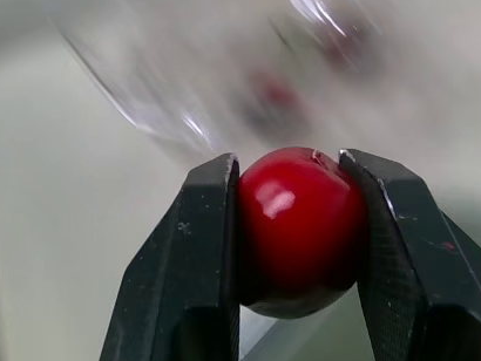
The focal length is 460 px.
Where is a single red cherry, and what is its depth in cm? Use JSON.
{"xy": [302, 229], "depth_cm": 7.4}
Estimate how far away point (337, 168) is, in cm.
8.7
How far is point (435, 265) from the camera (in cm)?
6.0
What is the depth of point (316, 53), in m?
0.267
